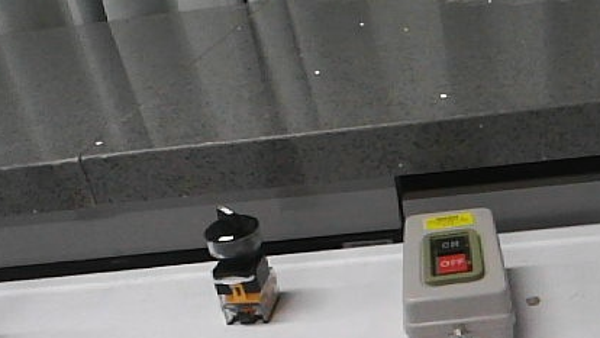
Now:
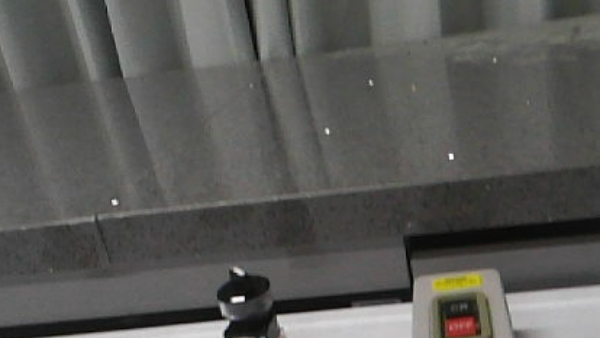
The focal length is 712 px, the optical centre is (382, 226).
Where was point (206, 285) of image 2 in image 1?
[194, 225]
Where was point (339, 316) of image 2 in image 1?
[330, 258]
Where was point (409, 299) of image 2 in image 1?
[400, 239]
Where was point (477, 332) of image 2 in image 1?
[468, 269]
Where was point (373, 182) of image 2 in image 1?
[363, 120]
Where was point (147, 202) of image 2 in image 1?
[132, 143]
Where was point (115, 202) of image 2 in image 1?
[99, 143]
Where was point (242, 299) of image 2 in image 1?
[231, 238]
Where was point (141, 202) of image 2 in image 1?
[126, 143]
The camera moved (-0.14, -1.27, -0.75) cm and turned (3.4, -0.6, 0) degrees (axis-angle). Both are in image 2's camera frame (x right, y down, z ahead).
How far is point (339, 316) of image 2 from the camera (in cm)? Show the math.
In image 1: (330, 258)
Lens distortion: small
Without the rotation = (330, 258) rotated by (-3.4, 0.6, 0) degrees = (337, 300)
Disparity in y = 300 − 316 = -16 px
Pixels from centre = 300 − 226 = 74 px
Depth = (focal length × move down − pixels from centre × move ahead) / disparity = (712 × (-1.27) − 74 × (-0.75)) / (-16) = (-904.24 − (-55.5)) / (-16) = -848.74 / (-16) = 53.0 cm
